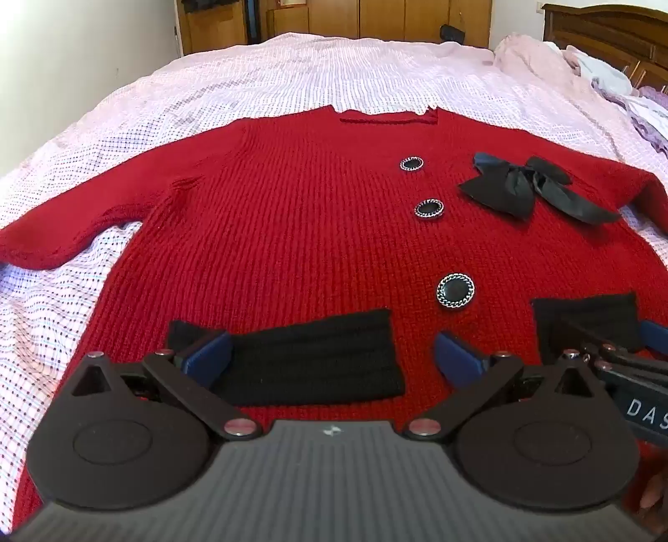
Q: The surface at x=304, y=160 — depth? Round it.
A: 25 cm.
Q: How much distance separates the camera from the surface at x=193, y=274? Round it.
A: It's 16 cm away.
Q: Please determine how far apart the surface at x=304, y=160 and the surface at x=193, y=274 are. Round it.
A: Around 14 cm.
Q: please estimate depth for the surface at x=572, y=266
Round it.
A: Maybe 16 cm.
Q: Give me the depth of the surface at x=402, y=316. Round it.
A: Maybe 15 cm.
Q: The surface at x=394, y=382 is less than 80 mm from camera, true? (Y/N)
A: N.
